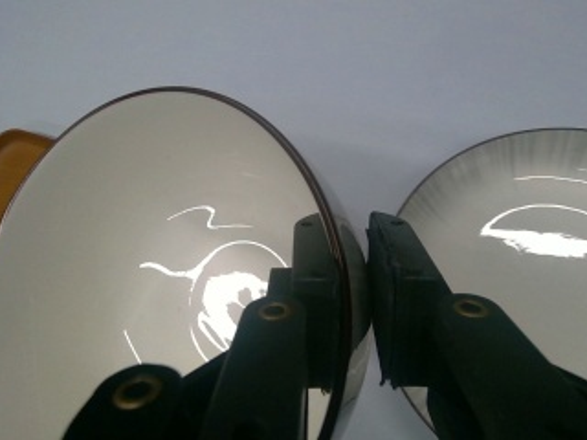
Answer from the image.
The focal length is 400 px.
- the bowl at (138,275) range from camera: 5.0 inches
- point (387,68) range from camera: 11.3 inches
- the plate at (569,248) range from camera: 8.2 inches
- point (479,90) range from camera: 10.2 inches
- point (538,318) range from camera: 8.2 inches
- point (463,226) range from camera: 8.9 inches
